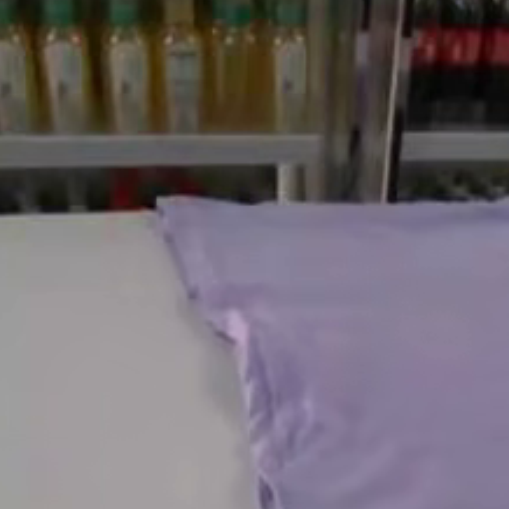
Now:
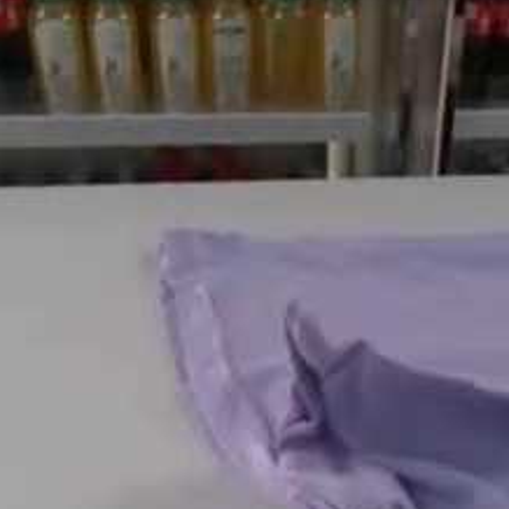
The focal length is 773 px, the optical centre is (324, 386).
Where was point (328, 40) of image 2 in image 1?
[278, 65]
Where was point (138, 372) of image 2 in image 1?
[107, 401]
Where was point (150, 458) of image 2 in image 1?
[123, 486]
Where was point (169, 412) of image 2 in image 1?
[139, 439]
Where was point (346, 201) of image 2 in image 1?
[302, 228]
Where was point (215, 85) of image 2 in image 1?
[167, 107]
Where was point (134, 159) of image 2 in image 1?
[84, 180]
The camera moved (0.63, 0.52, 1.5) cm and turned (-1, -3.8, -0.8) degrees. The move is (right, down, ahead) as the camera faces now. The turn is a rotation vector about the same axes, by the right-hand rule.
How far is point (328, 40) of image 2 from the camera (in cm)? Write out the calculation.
Match in image 1: (278, 65)
Lens distortion: small
Corrected for the turn = (278, 65) rotated by (1, 3.8, 0.8) degrees = (334, 49)
Shift in y = 49 - 40 = 9 px, too small to triangulate
Estimated depth ~ 101.1 cm
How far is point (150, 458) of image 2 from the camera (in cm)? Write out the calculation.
Match in image 1: (123, 486)
Lens distortion: small
Corrected for the turn = (123, 486) rotated by (1, 3.8, 0.8) degrees = (176, 469)
Shift in x = 176 - 150 = 26 px
Pixels from centre = 176 - 324 = -148 px
Depth = (focal length * move right - pixels from centre * move ahead) / shift = (773 * 0.63 - (-148) * 1.5) / 26 = (486.99 - (-222)) / 26 = 708.99 / 26 = 27.3 cm
